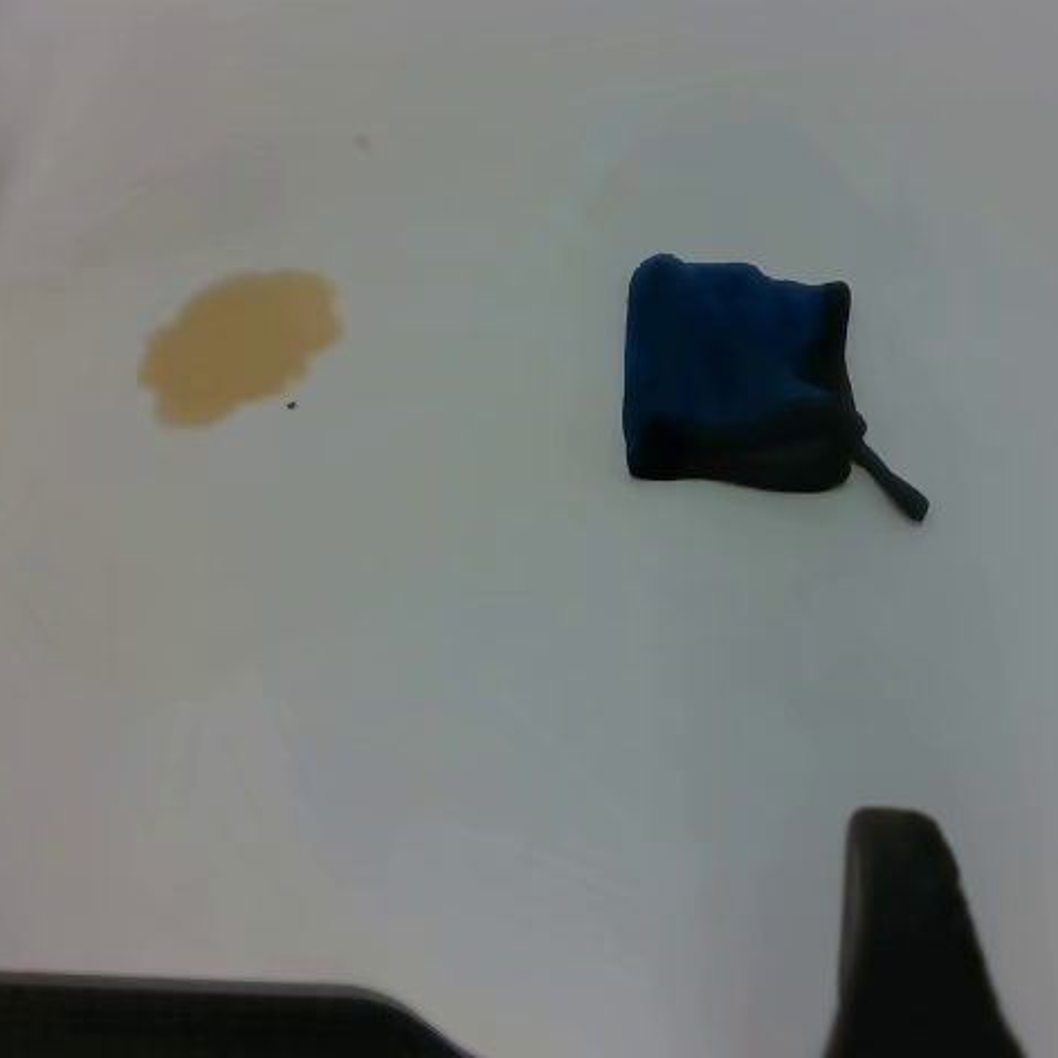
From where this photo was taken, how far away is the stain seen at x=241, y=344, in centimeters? 61.6 cm.
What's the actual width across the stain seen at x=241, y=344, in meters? 0.091 m.
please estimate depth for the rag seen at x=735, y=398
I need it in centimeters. 57.0 cm.
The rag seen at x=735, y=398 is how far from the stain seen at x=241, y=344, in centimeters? 22.5 cm.
